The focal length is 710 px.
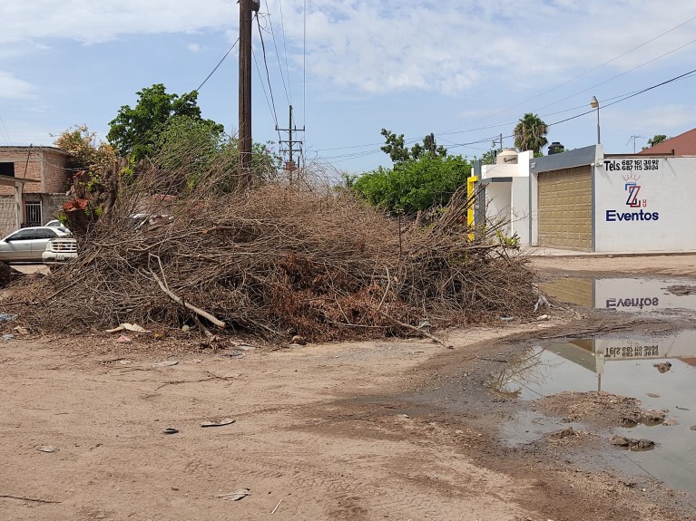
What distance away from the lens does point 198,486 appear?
15.3 ft

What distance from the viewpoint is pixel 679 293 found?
15.6 metres

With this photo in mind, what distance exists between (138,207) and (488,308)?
21.1 ft

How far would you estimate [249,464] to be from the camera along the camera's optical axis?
201 inches

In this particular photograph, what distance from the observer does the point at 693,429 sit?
5919 millimetres

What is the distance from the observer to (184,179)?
13276 mm

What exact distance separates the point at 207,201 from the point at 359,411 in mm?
6669

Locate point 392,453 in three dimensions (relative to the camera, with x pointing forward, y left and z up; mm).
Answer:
(5378, -338, -1470)

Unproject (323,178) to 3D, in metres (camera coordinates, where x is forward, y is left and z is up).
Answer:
(13.86, 0.48, 1.60)

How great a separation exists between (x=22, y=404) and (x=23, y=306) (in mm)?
5224

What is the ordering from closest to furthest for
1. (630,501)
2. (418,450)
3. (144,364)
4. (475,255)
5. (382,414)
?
1. (630,501)
2. (418,450)
3. (382,414)
4. (144,364)
5. (475,255)

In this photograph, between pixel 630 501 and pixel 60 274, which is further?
pixel 60 274

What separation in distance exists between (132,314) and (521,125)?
5480cm

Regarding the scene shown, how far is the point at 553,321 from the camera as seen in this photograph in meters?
12.1

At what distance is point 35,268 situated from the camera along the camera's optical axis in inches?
908

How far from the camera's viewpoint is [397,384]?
7784 millimetres

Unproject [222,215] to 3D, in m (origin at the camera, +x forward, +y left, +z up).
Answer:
(11.76, 2.08, 0.75)

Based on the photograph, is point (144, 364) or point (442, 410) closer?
point (442, 410)

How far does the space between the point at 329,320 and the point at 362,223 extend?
259 centimetres

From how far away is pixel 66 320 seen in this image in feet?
34.4

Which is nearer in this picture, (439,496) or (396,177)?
(439,496)

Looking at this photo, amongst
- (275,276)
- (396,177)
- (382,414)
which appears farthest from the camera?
(396,177)

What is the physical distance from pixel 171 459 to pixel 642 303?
451 inches
